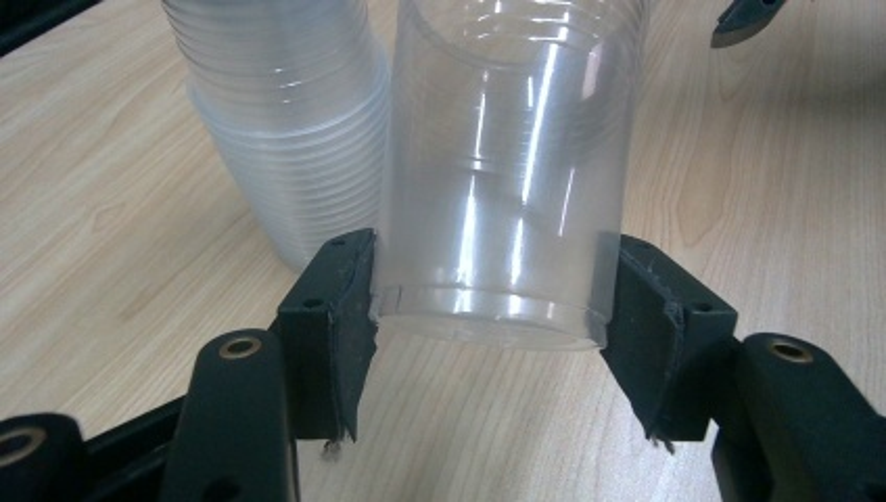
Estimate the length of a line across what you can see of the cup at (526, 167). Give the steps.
Real size: about 4.4 cm
Edge pixels: (393, 154), (624, 178)
Apparent size = sqrt((624 - 393)^2 + (178 - 154)^2) = 232 px
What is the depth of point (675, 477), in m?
0.167
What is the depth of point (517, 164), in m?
0.078
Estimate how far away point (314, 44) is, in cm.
13.2
